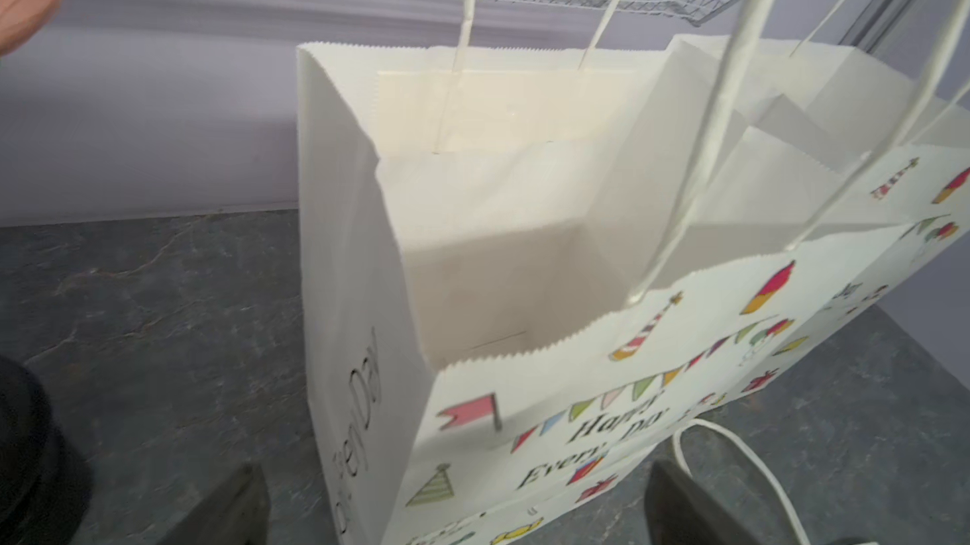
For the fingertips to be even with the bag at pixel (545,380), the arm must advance 28 mm.
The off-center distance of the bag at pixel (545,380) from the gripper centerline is 26 mm to the right.
